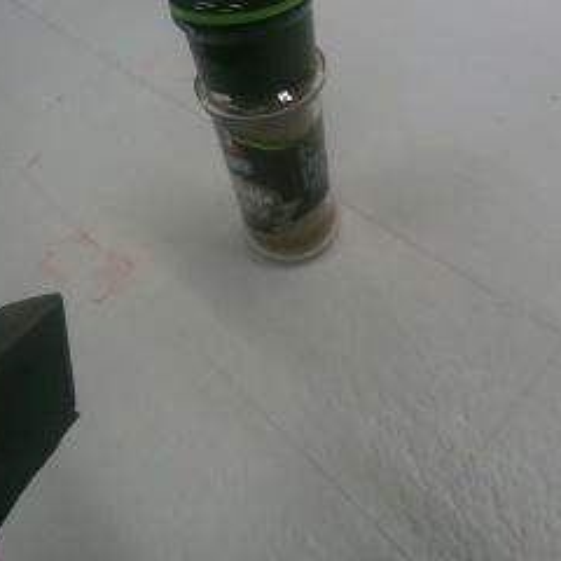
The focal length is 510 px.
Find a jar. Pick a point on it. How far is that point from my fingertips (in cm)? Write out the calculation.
Where the fingertips would meet: at (315, 309), depth ≈ 11.2 cm
Jar: at (265, 129), depth ≈ 15.6 cm
Forward = object depth - fingertip depth = 15.6 - 11.2 = 4.4 cm
Right of the fingertips ≈ -1.2 cm
Down from the fingertips ≈ -5.3 cm
Distance = √(forward² + right² + down²) = √(4.4² + (-1.2)² + (-5.3)²) = 7.0 cm
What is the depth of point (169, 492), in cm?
16.8
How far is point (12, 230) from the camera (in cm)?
25.4
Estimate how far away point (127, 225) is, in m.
0.243
